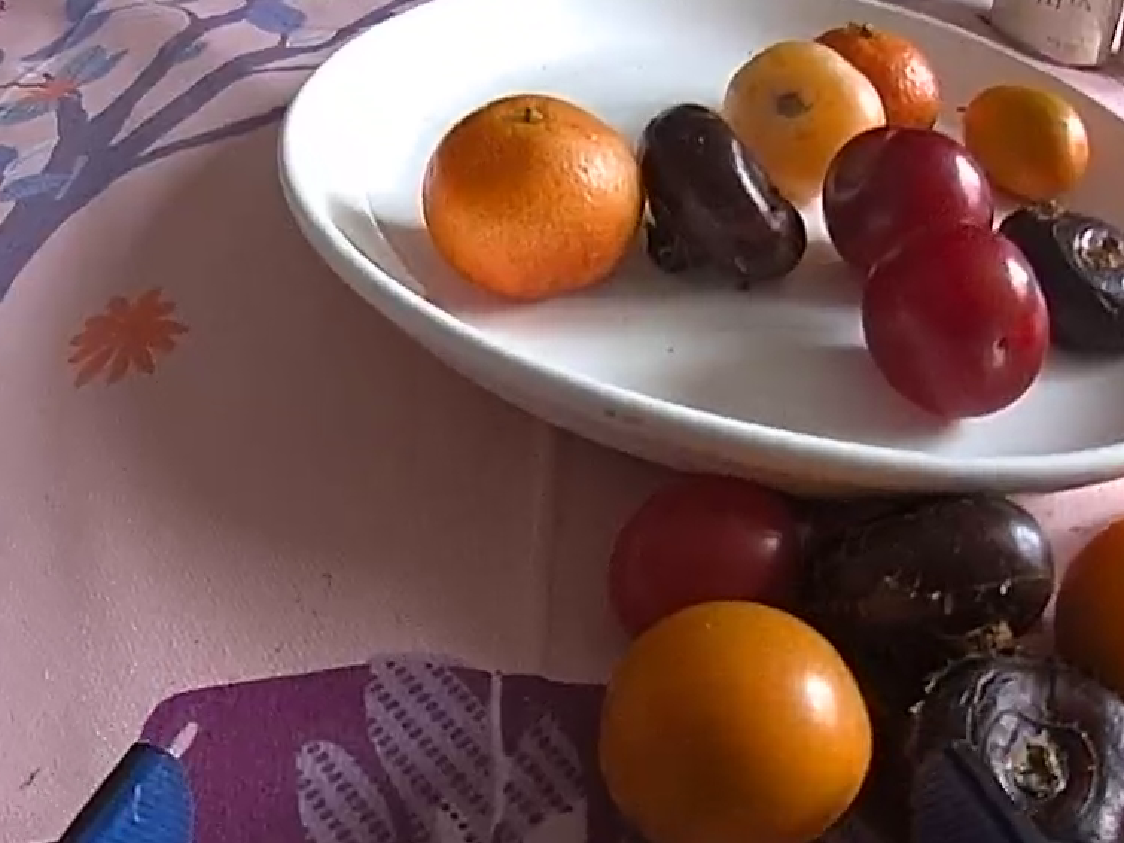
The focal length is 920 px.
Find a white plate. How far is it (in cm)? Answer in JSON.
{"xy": [655, 367], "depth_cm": 18.6}
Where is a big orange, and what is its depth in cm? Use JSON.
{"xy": [532, 198], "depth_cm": 17.3}
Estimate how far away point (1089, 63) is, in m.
0.352
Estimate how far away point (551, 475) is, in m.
0.178
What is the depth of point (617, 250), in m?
0.187
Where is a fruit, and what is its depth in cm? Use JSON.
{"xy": [730, 743], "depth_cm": 11.0}
